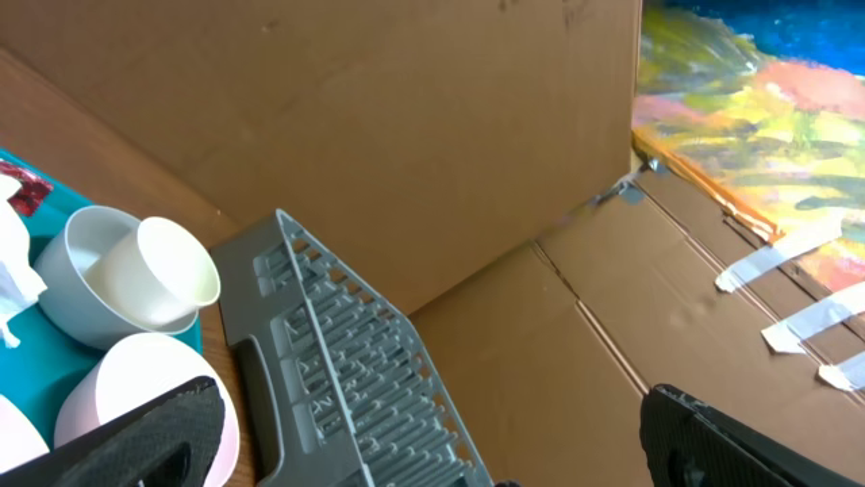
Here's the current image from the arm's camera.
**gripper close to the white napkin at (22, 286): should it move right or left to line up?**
left

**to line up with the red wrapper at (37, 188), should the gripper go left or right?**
left

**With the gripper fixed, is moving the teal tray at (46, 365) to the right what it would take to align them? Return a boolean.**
true

